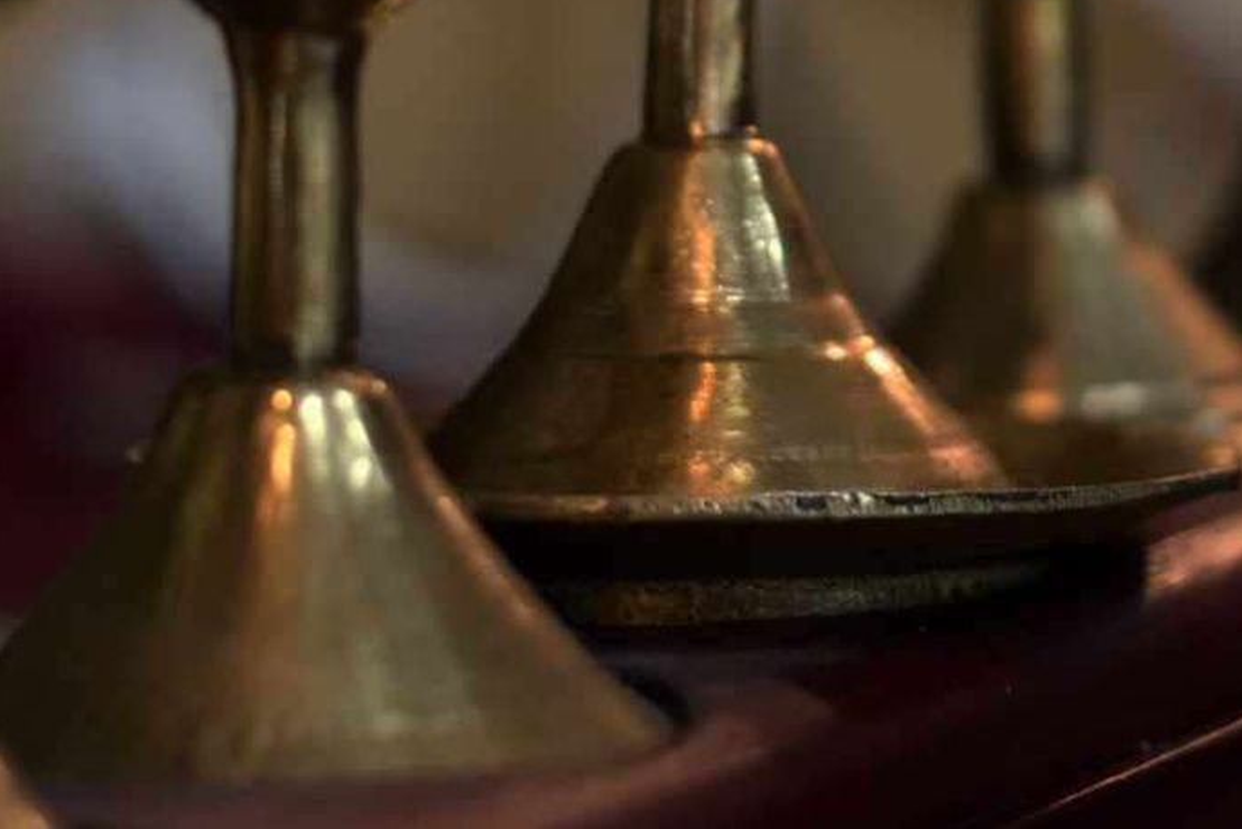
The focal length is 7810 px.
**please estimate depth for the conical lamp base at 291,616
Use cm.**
approx. 57.0 centimeters

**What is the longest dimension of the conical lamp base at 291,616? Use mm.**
approx. 46 millimeters

